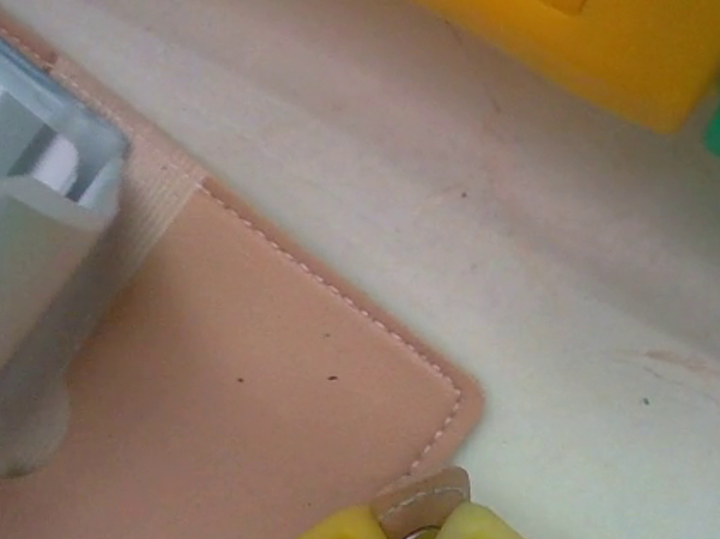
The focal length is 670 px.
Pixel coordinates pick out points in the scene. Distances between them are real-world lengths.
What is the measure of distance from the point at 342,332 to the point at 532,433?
3.4 cm

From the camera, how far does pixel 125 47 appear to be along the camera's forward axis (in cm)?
12.8

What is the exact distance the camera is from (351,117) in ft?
0.373

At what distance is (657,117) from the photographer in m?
0.072

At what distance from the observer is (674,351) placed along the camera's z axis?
0.311ft

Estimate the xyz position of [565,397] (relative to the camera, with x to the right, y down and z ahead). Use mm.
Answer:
(31, 19, 99)

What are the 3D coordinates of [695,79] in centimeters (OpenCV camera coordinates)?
(3.4, -1.9, 6.6)

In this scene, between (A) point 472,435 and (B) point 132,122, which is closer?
(A) point 472,435

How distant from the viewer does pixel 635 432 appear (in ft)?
0.313

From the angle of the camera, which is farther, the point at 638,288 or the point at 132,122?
the point at 132,122

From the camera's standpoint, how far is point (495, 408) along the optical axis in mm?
102

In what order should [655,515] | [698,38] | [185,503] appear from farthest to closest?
1. [185,503]
2. [655,515]
3. [698,38]

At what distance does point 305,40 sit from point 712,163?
0.069 metres

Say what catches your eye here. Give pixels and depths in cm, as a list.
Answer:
- holder (253, 449): 11.3 cm
- bench (681, 346): 9.5 cm

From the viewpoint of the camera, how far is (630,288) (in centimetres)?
9.8

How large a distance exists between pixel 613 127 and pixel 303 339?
0.059m

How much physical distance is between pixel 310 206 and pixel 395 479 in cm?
4.7

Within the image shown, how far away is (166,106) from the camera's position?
0.124 m
